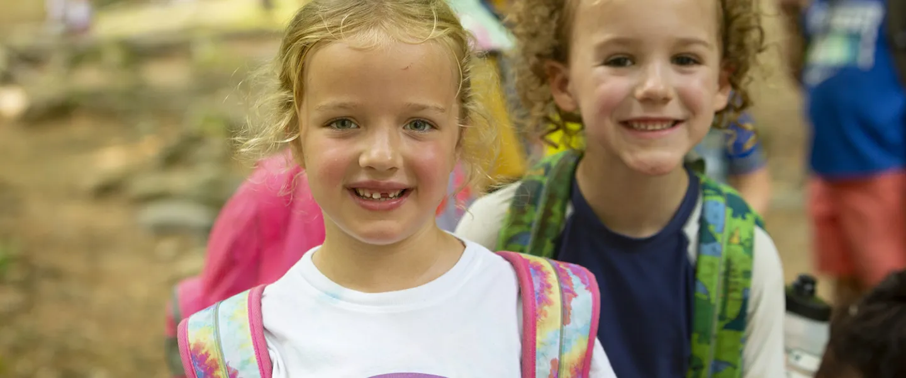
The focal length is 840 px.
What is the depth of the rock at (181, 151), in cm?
721.9
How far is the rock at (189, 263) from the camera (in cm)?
516.4
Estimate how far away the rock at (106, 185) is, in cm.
655.9
